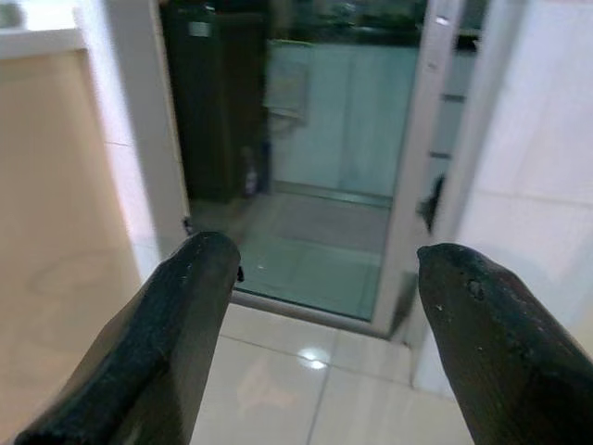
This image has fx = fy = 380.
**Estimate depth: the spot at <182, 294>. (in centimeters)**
I'd say 6.7 centimeters.

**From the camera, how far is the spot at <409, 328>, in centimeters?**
Estimated at 103.9 centimeters.

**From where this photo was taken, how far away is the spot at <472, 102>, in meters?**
Depth: 0.681 meters.

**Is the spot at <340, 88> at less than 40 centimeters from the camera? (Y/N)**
N

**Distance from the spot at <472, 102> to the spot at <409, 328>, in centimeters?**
The distance is about 62.9 centimeters.

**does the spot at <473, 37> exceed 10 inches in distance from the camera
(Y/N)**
Y

